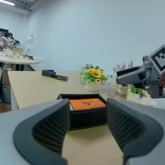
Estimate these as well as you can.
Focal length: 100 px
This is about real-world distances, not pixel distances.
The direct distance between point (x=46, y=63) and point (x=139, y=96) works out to 2.55 m.
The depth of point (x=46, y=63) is 2.62 m.
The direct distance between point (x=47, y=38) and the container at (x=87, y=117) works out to 2.71 m.
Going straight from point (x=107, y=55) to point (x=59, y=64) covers 1.22 m.
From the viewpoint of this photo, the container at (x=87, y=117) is 0.38 m away.
